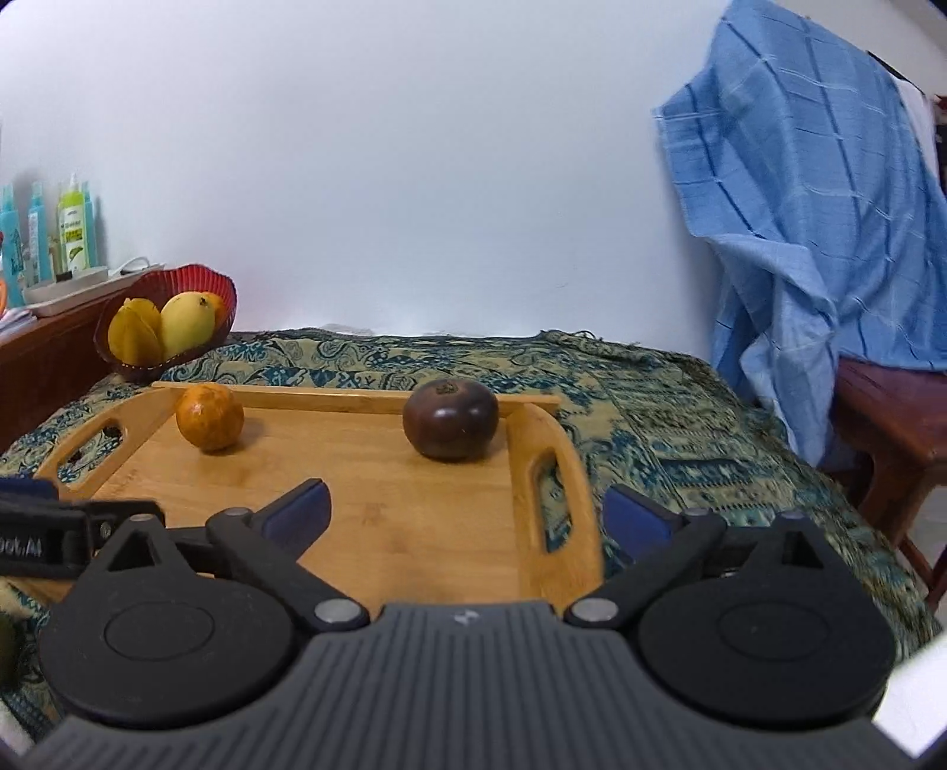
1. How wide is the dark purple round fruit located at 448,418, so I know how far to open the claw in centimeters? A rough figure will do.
6 cm wide.
